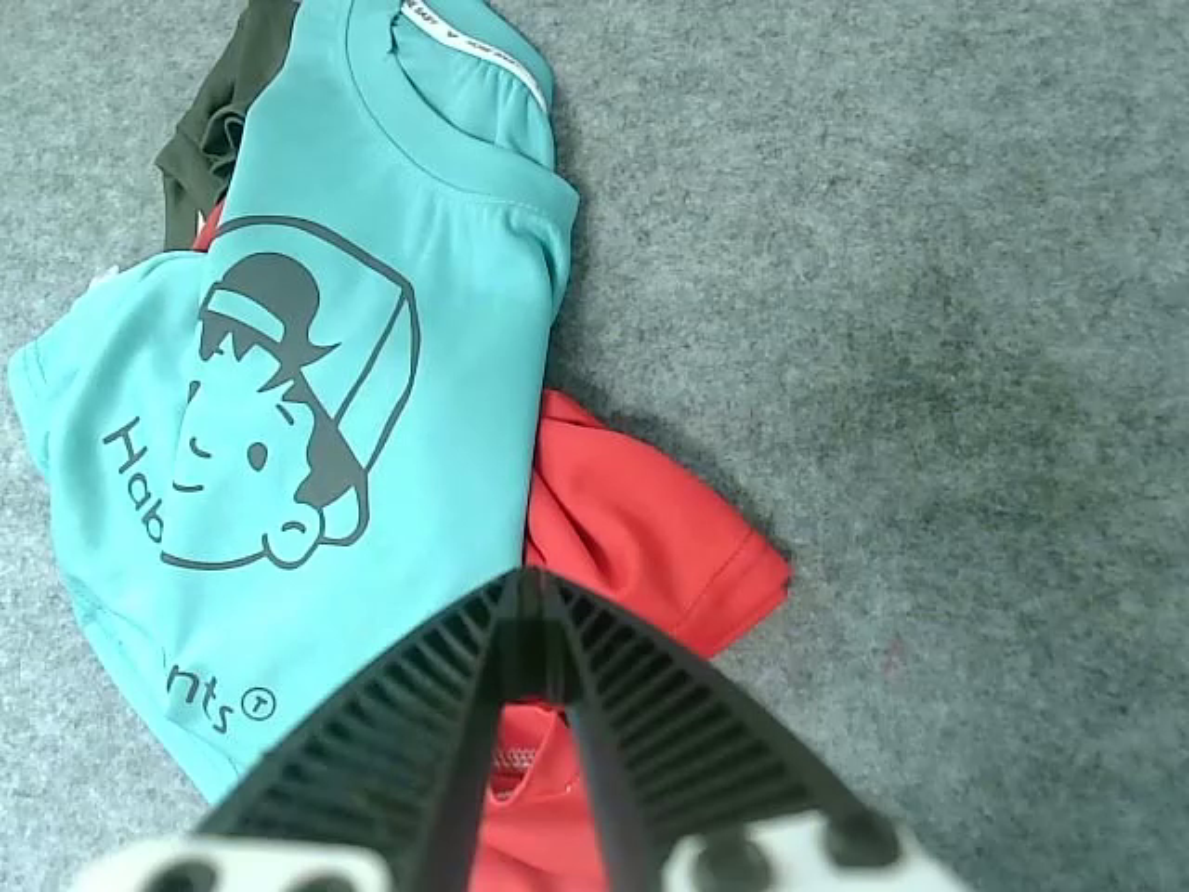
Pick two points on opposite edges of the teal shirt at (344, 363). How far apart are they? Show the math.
Actual size: about 27.0 cm
Edges: (102, 660), (545, 118)
Size in the image = sqrt((545 - 102)^2 + (660 - 118)^2) = 700 px
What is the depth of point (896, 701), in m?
0.27
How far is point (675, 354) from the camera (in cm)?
30.8
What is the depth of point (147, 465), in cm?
31.4
